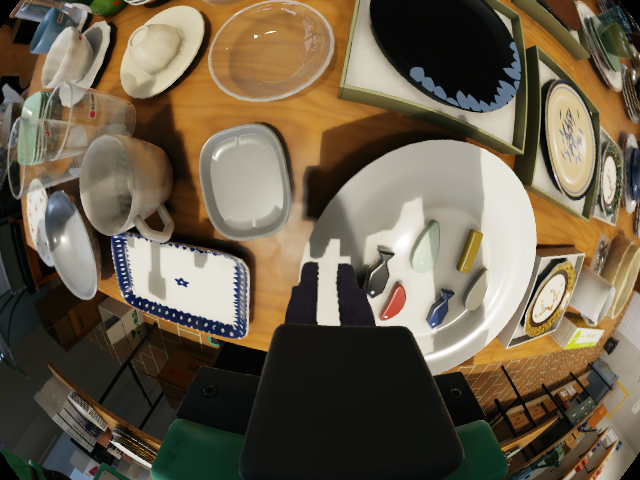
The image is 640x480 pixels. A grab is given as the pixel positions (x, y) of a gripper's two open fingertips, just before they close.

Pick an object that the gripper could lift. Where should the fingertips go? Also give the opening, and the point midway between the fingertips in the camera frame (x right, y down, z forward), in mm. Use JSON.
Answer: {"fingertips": [[381, 322], [404, 273]], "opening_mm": 64, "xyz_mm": [76, 63, 231]}

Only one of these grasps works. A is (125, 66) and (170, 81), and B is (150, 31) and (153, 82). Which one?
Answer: B

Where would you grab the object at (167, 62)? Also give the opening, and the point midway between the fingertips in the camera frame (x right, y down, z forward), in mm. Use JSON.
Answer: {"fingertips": [[162, 72], [171, 21]], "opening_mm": 68, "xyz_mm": [-156, -198, 138]}

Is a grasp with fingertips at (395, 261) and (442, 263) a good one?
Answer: Yes

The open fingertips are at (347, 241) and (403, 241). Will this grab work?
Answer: No

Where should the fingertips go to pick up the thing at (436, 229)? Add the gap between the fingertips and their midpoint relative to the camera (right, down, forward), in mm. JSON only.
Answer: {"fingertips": [[400, 245], [444, 245]], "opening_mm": 50, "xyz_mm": [101, 6, 211]}

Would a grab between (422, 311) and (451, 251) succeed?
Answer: No

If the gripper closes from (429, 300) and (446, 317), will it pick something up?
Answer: Yes

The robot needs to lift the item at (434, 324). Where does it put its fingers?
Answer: [[422, 306], [452, 307]]

